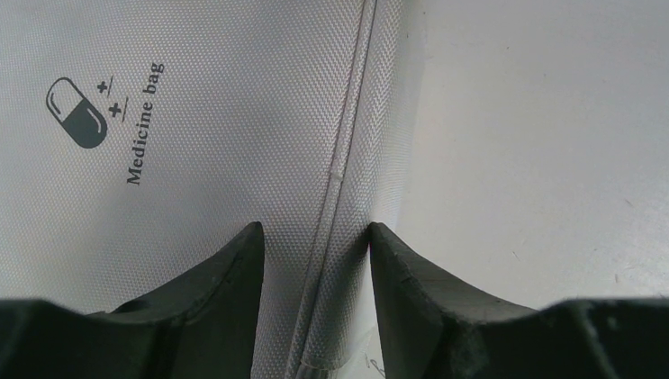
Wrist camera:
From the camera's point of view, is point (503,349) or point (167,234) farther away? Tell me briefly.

point (167,234)

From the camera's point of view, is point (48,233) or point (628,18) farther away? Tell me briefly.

point (628,18)

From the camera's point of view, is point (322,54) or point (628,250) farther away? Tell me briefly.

point (628,250)

